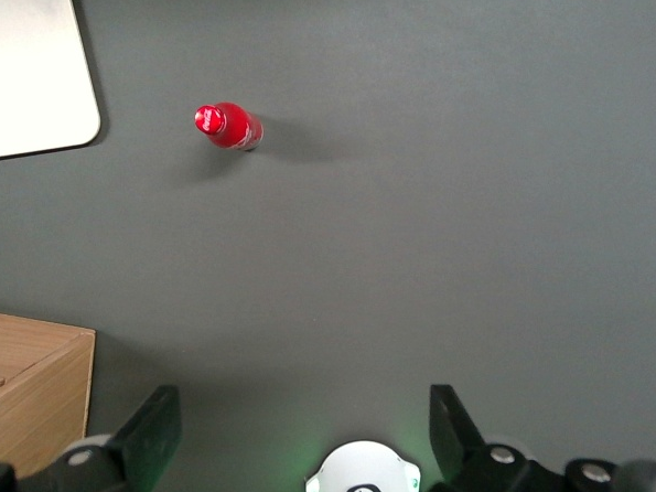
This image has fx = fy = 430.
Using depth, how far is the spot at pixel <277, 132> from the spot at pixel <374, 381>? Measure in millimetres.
413 mm

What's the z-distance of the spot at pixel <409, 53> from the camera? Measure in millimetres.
584 mm

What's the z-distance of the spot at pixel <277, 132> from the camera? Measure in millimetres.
601 mm

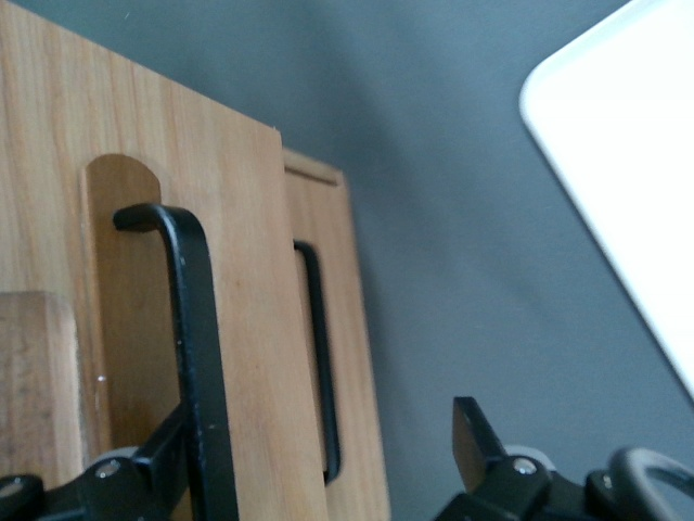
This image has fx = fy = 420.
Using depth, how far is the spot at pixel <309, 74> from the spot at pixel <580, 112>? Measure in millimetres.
263 mm

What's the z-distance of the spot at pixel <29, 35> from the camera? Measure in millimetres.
151 mm

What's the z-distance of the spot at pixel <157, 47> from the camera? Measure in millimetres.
544 mm

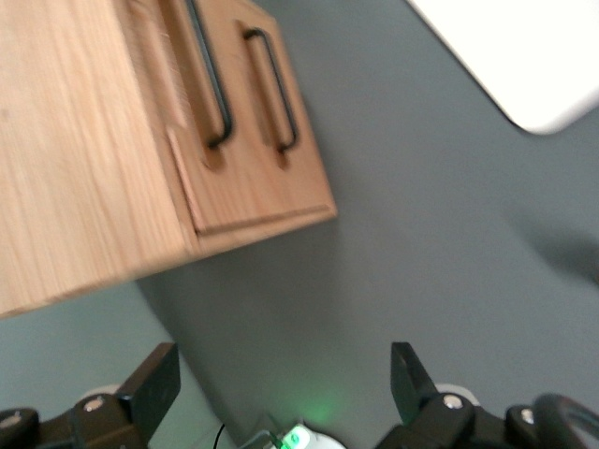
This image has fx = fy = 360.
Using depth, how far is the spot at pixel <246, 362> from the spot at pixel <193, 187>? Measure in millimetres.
531 mm

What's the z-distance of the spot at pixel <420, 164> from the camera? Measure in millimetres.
519 mm

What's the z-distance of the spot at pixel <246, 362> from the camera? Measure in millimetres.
725 mm

